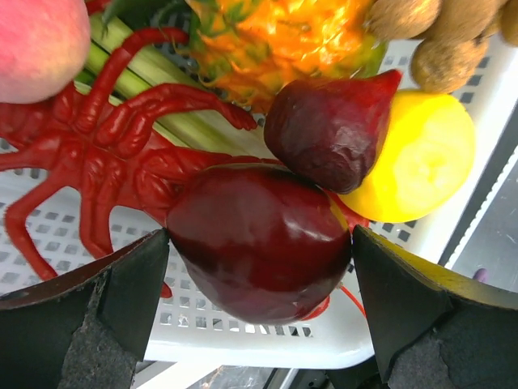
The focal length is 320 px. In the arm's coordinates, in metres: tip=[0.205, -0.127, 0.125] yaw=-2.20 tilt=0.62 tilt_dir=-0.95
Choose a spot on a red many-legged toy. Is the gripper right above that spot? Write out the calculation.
Red many-legged toy: at (89, 155)
Where the gripper would land: (260, 235)
Offset right in the image ≈ -0.082 m
Offset up in the image ≈ 0.034 m
Image right, in the arm's axes = (cos(yaw), sin(yaw)) = (cos(-2.20), sin(-2.20)) = (-0.589, -0.808)
Image up, in the arm's axes = (-sin(yaw), cos(yaw)) = (0.808, -0.589)
Move = offset right * image right + offset up * image up = -0.082 * (-0.589, -0.808) + 0.034 * (0.808, -0.589) = (0.076, 0.046) m
Target = tip + move = (0.205, -0.127) + (0.076, 0.046) = (0.281, -0.081) m
Distance to move = sqrt(0.076^2 + 0.046^2) = 0.089 m
Lined up (within 0.02 m)? 0.089 >= 0.02, so no
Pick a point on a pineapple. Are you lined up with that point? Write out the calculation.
Pineapple: at (275, 40)
Where the gripper would land: (260, 235)
Offset right in the image ≈ 0.011 m
Offset up in the image ≈ 0.086 m
Image right, in the arm's axes = (cos(yaw), sin(yaw)) = (cos(-2.20), sin(-2.20)) = (-0.589, -0.808)
Image up, in the arm's axes = (-sin(yaw), cos(yaw)) = (0.808, -0.589)
Move = offset right * image right + offset up * image up = 0.011 * (-0.589, -0.808) + 0.086 * (0.808, -0.589) = (0.063, -0.060) m
Target = tip + move = (0.205, -0.127) + (0.063, -0.060) = (0.268, -0.187) m
Distance to move = sqrt(0.063^2 + (-0.060)^2) = 0.087 m
Lined up (within 0.02 m)? 0.087 >= 0.02, so no
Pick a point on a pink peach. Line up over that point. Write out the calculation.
Pink peach: at (36, 44)
Where the gripper would land: (260, 235)
Offset right in the image ≈ -0.083 m
Offset up in the image ≈ 0.082 m
Image right, in the arm's axes = (cos(yaw), sin(yaw)) = (cos(-2.20), sin(-2.20)) = (-0.589, -0.808)
Image up, in the arm's axes = (-sin(yaw), cos(yaw)) = (0.808, -0.589)
Move = offset right * image right + offset up * image up = -0.083 * (-0.589, -0.808) + 0.082 * (0.808, -0.589) = (0.115, 0.019) m
Target = tip + move = (0.205, -0.127) + (0.115, 0.019) = (0.320, -0.108) m
Distance to move = sqrt(0.115^2 + 0.019^2) = 0.117 m
Lined up already (within 0.02 m)? 0.117 >= 0.02, so no
